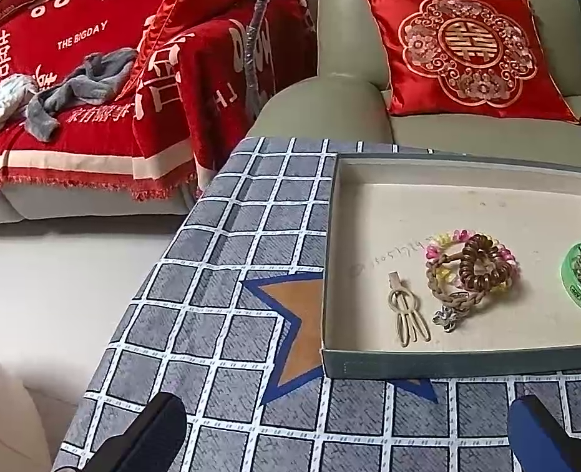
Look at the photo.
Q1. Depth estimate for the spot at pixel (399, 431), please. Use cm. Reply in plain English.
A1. The z-distance from the camera to the spot at pixel (399, 431) is 19.4 centimetres.

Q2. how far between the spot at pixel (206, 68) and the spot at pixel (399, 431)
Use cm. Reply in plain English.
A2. Between the spot at pixel (206, 68) and the spot at pixel (399, 431), the distance is 75.1 centimetres.

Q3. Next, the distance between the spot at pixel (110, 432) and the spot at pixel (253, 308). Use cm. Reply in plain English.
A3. In the real scene, the spot at pixel (110, 432) and the spot at pixel (253, 308) are separated by 13.9 centimetres, point to point.

